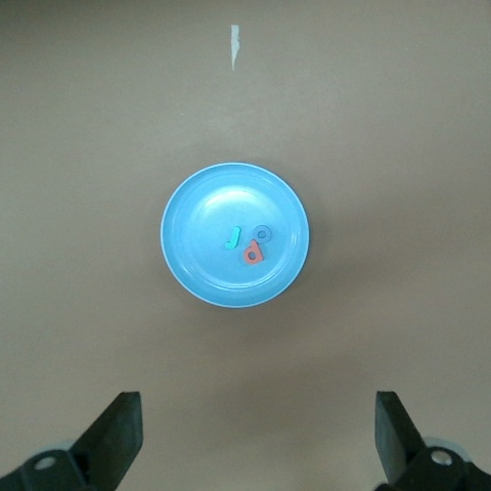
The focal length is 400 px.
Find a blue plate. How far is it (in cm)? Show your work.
Location: (235, 229)
Edges: (183, 183), (287, 287)
Span in pixels = √((287 − 183)² + (287 − 183)²) = 147 px
Physical span ≈ 19.8 cm
Depth = focal length × physical span ÷ span in pixels = 400 × 19.8 ÷ 147 = 53.9 cm
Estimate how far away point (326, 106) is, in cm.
52.7
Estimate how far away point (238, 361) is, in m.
0.590
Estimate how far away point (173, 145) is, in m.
0.525
